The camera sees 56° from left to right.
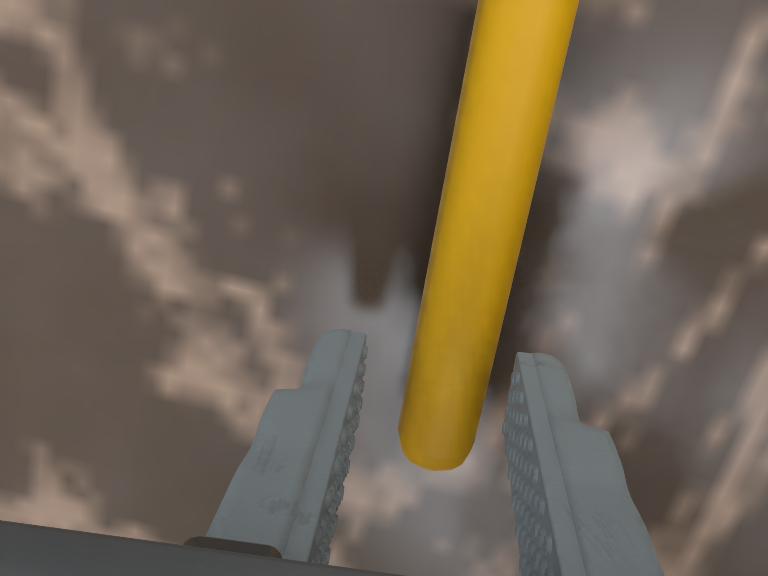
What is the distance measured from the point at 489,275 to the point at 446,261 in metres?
0.010

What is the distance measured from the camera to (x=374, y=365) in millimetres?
195

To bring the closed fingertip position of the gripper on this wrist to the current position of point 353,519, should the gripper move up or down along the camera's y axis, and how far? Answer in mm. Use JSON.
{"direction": "down", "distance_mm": 48}

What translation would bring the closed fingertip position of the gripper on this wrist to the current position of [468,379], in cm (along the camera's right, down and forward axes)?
(0.8, 0.1, 0.8)

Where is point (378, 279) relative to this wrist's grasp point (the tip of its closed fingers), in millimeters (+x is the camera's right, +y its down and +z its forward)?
(-13, -23, 24)

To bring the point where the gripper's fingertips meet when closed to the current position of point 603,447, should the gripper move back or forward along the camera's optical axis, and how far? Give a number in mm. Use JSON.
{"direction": "back", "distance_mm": 39}

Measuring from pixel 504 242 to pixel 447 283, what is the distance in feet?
0.052

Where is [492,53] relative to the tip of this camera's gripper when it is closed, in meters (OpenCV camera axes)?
(0.010, -0.068, -0.018)

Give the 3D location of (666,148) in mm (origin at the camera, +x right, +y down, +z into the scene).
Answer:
(66, -33, 168)

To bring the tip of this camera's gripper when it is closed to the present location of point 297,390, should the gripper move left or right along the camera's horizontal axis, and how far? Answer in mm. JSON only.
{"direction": "left", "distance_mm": 27}

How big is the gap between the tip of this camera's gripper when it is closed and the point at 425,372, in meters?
0.010

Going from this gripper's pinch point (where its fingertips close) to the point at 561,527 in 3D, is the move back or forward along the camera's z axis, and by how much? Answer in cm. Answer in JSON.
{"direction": "back", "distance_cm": 5.9}

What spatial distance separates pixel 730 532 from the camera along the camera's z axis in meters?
0.204

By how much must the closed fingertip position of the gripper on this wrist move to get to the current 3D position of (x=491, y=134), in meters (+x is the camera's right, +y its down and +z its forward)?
(0.011, -0.053, -0.013)

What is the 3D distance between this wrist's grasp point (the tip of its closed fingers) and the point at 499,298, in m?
0.024

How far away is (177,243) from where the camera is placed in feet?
0.613

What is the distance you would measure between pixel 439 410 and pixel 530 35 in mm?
86

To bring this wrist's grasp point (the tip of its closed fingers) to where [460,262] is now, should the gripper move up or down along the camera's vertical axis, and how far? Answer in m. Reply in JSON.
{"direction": "up", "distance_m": 0.027}

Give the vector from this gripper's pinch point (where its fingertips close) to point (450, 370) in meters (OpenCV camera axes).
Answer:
(0.004, -0.002, 0.007)

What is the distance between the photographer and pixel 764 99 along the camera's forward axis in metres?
0.163
